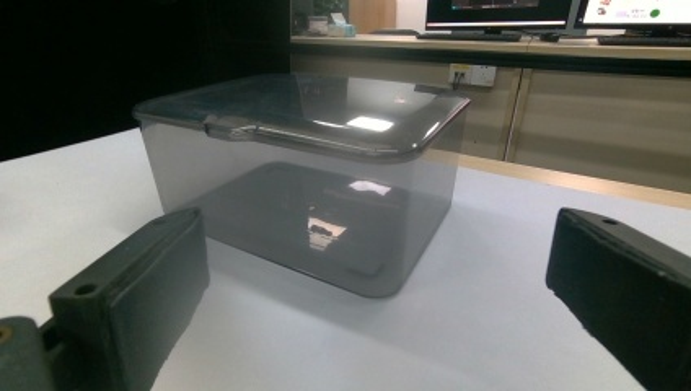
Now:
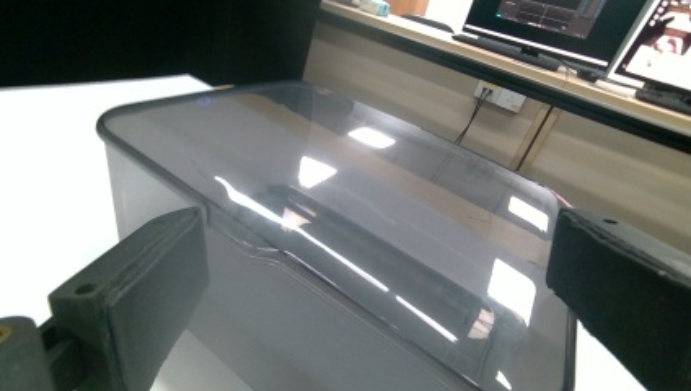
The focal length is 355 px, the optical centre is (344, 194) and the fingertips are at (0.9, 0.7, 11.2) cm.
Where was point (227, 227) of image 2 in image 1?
[217, 130]
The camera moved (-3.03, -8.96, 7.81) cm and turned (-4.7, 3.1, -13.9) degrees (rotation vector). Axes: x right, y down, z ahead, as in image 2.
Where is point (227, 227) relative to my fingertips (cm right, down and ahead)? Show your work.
Same point in image 1: (217, 130)
Lens distortion: small
Corrected for the turn = (217, 130) rotated by (4.7, -3.1, 13.9) degrees = (216, 66)
Disparity in y = 66 - 227 = -161 px
Pixels from centre = 66 - 194 = -128 px
Depth = (focal length * move down - pixels from centre * move ahead) / disparity = (355 * (-8.96) - (-128) * 7.81) / (-161) = (-3180.8 - (-999.68)) / (-161) = -2181.12 / (-161) = 13.5 cm
Right of the camera = (x - centre x) * depth / focal length = (227 - 344) * 13.5 / 355 = -4.4 cm
Down from the camera = (y - centre y) * depth / focal length = (227 - 194) * 13.5 / 355 = 1.3 cm
Offset = (right, down, depth) - fingertips = (-4.4, 1.3, 13.5) - (0.9, 0.7, 11.2) = (-5.3, 0.6, 2.3) cm
Would the fingertips close on that exact spot? no
